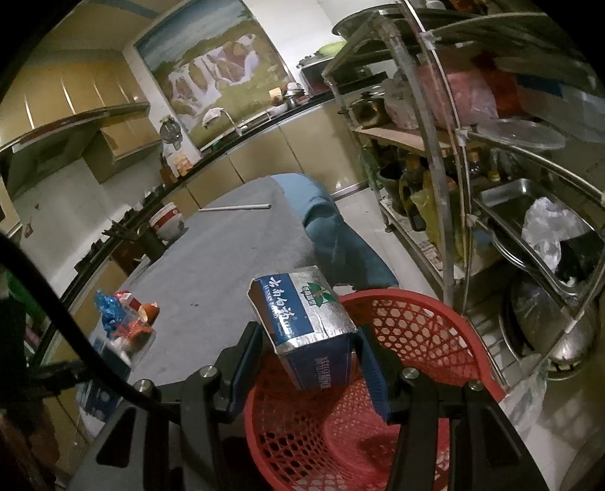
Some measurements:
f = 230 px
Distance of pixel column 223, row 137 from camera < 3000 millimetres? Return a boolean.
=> true
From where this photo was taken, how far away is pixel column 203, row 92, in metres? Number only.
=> 1.554
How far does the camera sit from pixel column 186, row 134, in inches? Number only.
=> 70.1
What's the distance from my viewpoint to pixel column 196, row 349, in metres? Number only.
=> 0.237
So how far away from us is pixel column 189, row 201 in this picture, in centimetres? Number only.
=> 160.3
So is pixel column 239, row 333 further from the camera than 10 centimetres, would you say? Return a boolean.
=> true
